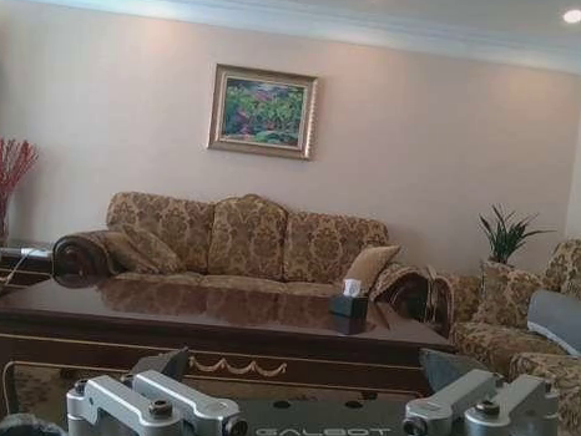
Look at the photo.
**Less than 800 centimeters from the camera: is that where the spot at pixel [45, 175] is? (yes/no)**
Yes

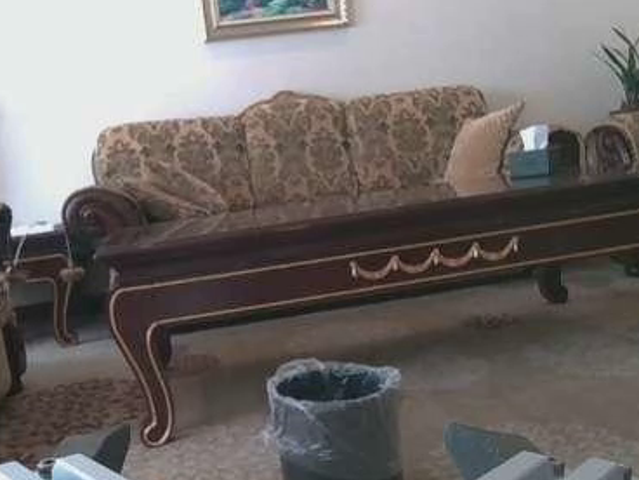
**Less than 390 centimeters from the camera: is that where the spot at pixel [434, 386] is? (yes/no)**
Yes

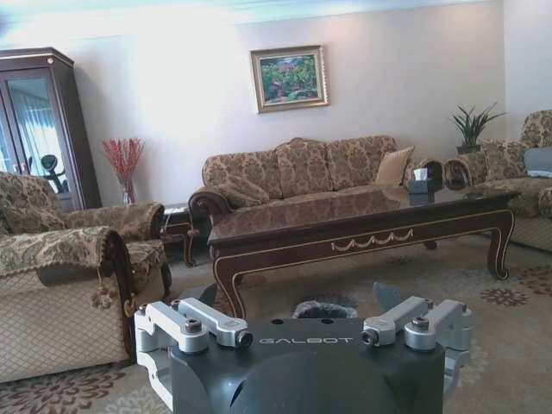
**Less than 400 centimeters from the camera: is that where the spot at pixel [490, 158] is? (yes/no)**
Yes

